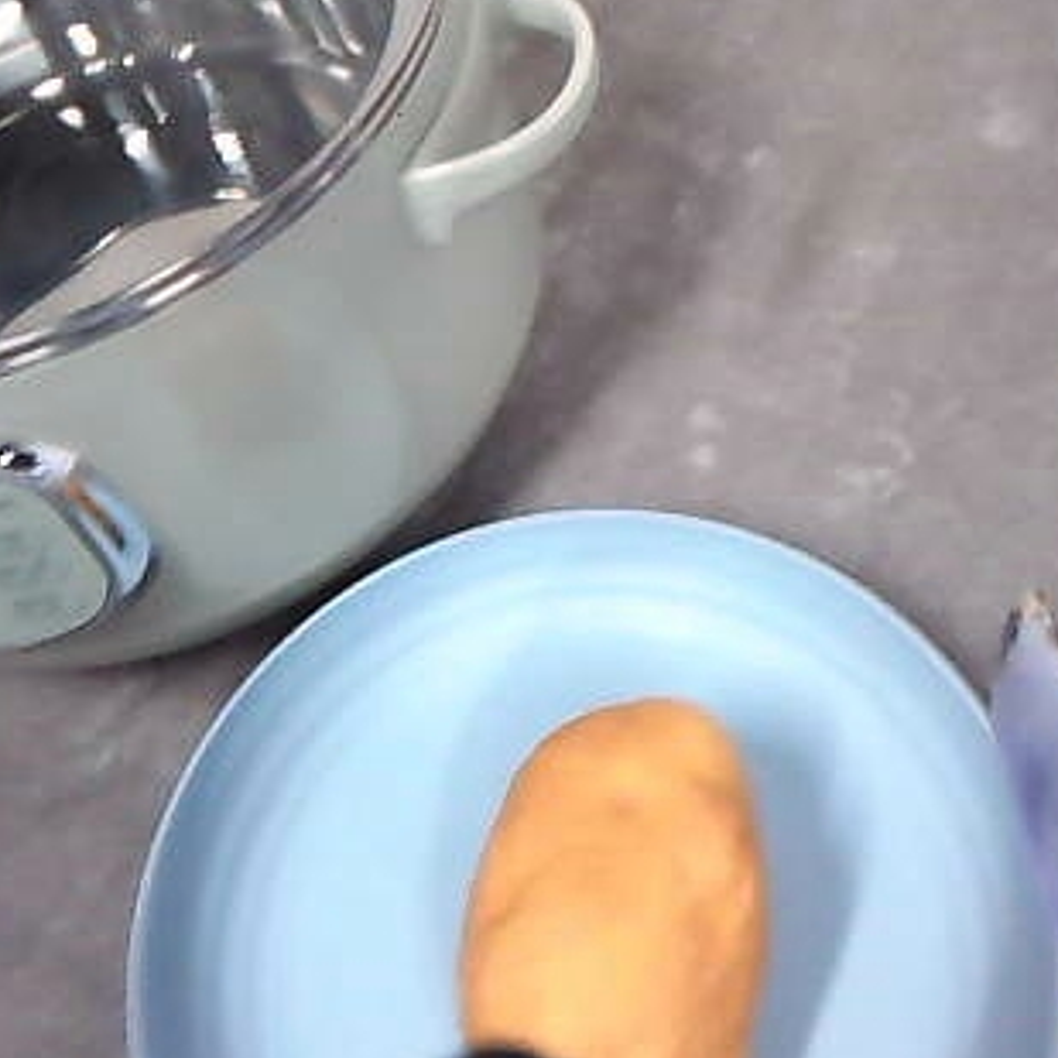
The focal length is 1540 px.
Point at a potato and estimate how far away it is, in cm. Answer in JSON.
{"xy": [618, 912], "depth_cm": 29.6}
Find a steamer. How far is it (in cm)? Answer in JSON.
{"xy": [350, 364], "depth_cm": 36.4}
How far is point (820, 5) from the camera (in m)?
0.539
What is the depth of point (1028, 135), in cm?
48.0
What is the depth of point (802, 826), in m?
0.356
